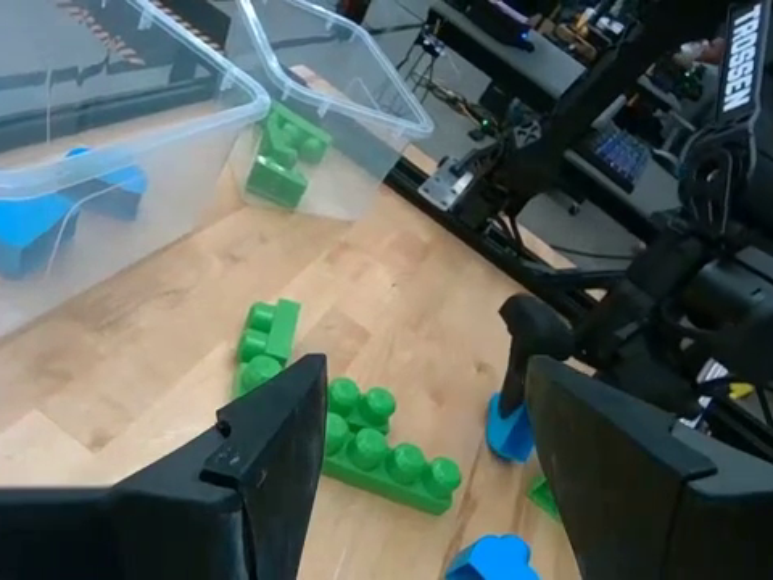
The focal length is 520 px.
how much up/down does the arm need to go, in the tool frame, to face the blue block at (495,558) straight on
Answer in a sentence. Seen from the wrist camera, the blue block at (495,558) sits off the gripper axis vertically, at 9.8 inches down.
Tell me the along-axis distance from the gripper's tips to the blue block at (495,558). Answer in a sentence. In the pointing direction, the distance still to close between the jaws and the blue block at (495,558) is 7.5 inches.
Relative to the gripper, how far over to the left or right is the blue block at (495,558)? Answer in a sentence. Compared with the fingertips, the blue block at (495,558) sits off to the side by 3.0 inches to the right.
